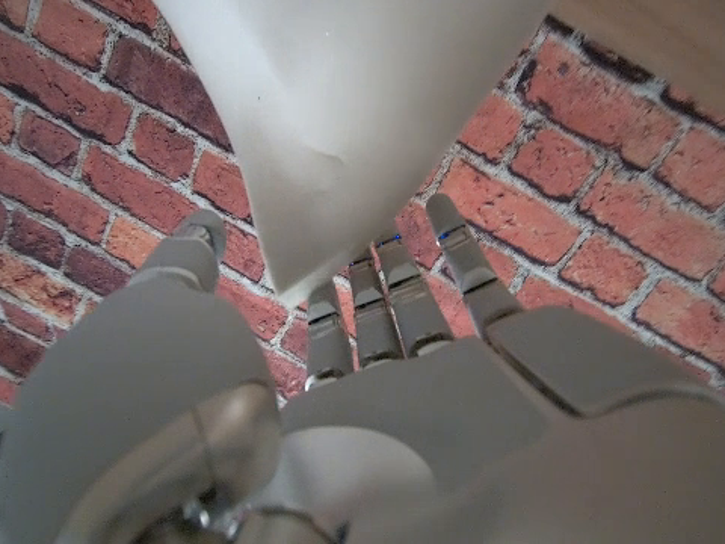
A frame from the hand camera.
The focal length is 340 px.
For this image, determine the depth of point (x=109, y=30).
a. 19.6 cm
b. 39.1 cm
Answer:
b. 39.1 cm
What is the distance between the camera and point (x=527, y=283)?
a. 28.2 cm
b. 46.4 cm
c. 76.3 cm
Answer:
b. 46.4 cm
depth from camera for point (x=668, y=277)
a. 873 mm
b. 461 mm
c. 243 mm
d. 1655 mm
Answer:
b. 461 mm
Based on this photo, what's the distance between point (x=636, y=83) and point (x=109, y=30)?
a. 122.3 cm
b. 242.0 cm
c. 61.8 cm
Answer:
c. 61.8 cm
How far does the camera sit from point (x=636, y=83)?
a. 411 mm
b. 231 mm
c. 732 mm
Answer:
a. 411 mm
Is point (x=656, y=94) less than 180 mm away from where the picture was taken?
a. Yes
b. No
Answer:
b. No
